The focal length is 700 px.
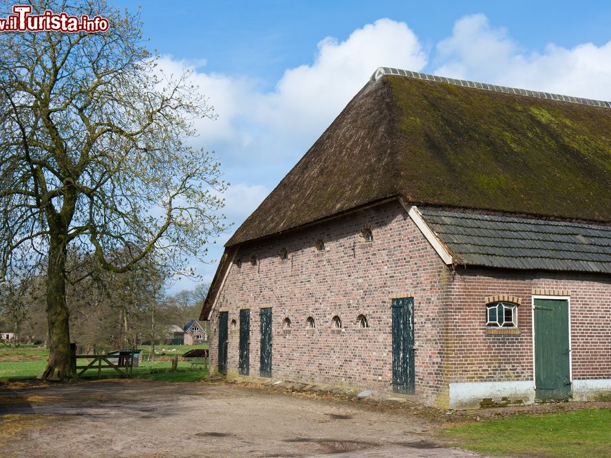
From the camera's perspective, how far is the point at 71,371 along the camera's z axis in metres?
24.3

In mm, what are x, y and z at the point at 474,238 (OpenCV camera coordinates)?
(3595, 198, 14914)

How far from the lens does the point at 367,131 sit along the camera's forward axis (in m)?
19.7

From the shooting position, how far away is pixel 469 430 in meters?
12.0

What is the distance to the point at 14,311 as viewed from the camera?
21298 mm

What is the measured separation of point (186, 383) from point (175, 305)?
34.7 meters

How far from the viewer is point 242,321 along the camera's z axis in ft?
78.8

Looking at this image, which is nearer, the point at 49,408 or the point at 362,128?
the point at 49,408

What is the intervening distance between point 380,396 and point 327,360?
2.79 metres

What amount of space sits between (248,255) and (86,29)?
29.3 feet

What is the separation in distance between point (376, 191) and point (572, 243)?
468 centimetres

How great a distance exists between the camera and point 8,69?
20640mm

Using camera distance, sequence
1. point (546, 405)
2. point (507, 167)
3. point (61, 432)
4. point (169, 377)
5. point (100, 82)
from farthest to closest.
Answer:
1. point (169, 377)
2. point (100, 82)
3. point (507, 167)
4. point (546, 405)
5. point (61, 432)

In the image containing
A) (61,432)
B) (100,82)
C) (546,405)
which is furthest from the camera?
(100,82)

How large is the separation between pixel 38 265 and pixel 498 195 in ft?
43.7

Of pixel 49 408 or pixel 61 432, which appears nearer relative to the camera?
pixel 61 432

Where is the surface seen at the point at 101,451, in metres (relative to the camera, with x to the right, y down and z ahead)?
(-2.76, 3.01, 9.53)

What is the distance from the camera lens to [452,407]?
1397 cm

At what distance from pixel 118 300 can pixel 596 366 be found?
14.7 metres

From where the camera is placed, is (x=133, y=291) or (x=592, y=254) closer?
(x=592, y=254)

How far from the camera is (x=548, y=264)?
1518cm

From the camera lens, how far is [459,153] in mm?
17607

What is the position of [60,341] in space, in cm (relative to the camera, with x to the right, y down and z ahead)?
(-834, 382, 2395)
